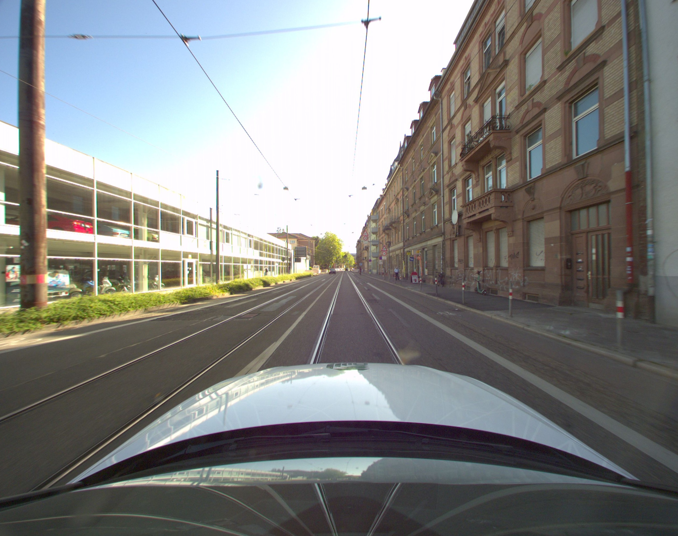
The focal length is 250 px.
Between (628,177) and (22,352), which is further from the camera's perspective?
(628,177)

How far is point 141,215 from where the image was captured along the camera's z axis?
16.7 m

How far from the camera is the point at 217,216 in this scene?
23646 millimetres

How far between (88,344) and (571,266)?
13854 millimetres

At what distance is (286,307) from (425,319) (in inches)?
206

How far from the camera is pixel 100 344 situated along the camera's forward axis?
531 cm

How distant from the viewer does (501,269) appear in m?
12.5

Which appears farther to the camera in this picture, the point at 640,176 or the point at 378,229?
the point at 378,229

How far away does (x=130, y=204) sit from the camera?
663 inches

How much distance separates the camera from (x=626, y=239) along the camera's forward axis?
673cm

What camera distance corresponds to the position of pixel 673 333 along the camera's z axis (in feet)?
17.6

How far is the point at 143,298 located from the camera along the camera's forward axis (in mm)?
10112

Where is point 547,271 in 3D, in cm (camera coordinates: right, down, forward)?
(767, 19, 957)

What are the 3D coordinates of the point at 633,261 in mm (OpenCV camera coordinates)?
(7672, -143, 6711)

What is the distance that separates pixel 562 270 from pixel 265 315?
1043cm

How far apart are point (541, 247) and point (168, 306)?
15.8 meters

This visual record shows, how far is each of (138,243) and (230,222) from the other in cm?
1245

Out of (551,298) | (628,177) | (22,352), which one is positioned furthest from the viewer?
(551,298)

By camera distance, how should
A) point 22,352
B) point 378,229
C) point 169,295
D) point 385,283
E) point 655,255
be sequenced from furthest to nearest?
point 378,229, point 385,283, point 169,295, point 655,255, point 22,352

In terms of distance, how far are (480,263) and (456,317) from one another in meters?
7.54

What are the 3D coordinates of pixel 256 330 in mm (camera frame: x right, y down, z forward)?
(-2195, 1582, 6385)

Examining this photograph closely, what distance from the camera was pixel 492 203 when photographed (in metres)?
11.6
